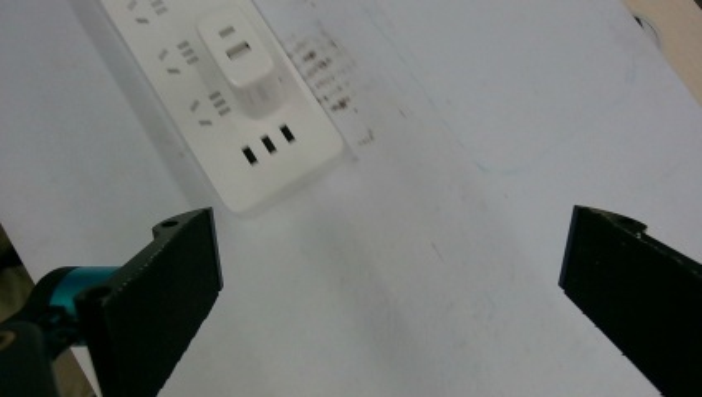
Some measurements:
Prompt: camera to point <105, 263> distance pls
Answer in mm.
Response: 237 millimetres

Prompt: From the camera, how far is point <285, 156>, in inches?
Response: 9.1 inches

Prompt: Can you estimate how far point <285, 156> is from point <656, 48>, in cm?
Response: 33.0 centimetres

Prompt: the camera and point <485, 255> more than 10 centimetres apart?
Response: yes

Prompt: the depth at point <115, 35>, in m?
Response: 0.264 metres

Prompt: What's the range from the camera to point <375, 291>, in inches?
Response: 9.8 inches

